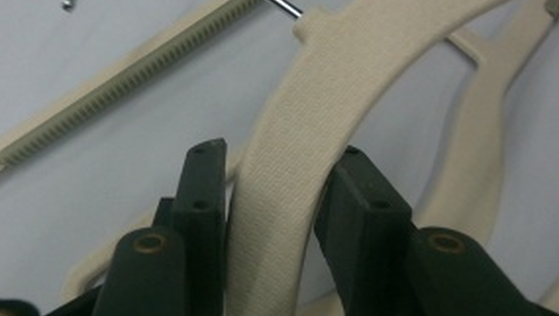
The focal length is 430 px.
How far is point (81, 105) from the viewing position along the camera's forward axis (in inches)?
5.86

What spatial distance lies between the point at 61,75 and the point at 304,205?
0.123 metres

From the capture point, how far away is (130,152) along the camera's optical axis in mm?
144

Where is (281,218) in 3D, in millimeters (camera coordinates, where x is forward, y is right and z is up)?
(84, 0, -12)

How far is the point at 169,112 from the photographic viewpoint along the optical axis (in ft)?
0.489

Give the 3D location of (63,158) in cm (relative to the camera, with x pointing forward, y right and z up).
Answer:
(14.4, -7.7, 0.0)

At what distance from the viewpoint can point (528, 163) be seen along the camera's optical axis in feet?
0.446

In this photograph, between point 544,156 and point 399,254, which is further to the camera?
point 544,156

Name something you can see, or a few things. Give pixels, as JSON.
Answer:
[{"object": "wide cream band", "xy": [371, 38]}]

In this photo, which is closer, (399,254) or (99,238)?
(399,254)

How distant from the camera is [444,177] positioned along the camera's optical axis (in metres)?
0.135

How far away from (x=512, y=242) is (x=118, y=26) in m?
0.156

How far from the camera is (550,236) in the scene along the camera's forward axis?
128 millimetres

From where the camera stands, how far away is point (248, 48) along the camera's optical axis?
158 mm

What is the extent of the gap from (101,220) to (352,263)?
91mm

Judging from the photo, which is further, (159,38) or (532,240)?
(159,38)

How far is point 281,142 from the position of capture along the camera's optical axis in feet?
0.276

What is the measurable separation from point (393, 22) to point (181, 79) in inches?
3.69
